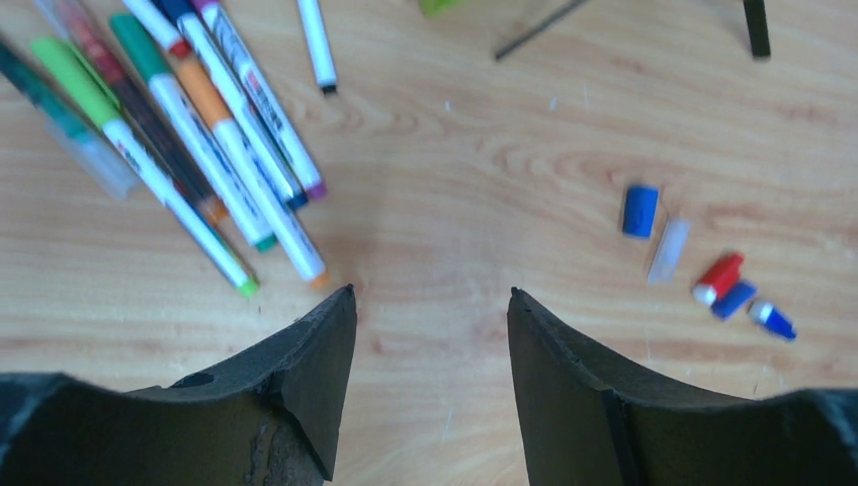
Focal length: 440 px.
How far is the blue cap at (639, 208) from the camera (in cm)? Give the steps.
Real size ~ 3.1 cm
Edges: (635, 236), (644, 186)
Size in the image = sqrt((644 - 635)**2 + (236 - 186)**2) = 51 px
Distance from the camera = focal length * real size / size in the image = 440 * 3.1 / 51 = 26.7 cm
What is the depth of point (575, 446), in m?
0.079
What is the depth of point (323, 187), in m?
0.222
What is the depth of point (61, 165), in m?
0.201
